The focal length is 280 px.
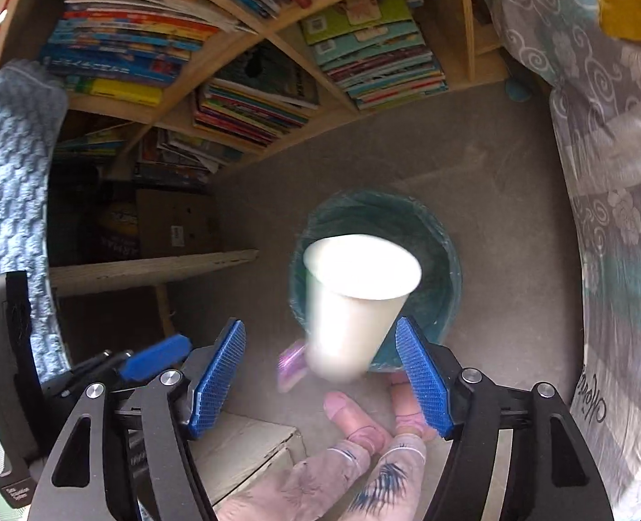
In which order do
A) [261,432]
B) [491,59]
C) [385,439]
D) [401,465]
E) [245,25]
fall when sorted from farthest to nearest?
[261,432]
[385,439]
[491,59]
[401,465]
[245,25]

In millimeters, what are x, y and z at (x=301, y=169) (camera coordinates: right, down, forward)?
(-49, -235, 695)

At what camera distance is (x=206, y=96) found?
45.6 centimetres

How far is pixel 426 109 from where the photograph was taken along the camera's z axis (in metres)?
0.537

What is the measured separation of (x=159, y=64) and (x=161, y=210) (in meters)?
0.418

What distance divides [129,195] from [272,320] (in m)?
0.534

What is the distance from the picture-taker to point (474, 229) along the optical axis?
20.49 inches

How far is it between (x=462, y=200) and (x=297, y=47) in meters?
0.439

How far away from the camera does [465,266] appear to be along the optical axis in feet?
1.758

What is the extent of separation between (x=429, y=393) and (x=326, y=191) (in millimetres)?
627

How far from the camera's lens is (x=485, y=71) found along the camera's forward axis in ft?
1.445

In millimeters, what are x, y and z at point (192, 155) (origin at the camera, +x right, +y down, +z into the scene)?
(-345, -281, 656)

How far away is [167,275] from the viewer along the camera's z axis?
60.9cm

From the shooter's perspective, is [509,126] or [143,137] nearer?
[509,126]

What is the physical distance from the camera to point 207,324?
2.966 feet

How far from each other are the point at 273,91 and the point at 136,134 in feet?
1.053

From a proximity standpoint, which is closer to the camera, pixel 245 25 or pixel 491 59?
pixel 245 25

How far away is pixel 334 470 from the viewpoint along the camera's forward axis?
450 millimetres

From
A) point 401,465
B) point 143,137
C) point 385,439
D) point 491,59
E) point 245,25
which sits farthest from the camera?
point 385,439

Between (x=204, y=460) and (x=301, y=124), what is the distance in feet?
3.235

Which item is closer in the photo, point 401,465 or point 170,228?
point 401,465

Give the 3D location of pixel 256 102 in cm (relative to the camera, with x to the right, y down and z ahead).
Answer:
(-14.4, -35.4, 54.2)

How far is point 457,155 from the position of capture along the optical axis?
52.0 centimetres
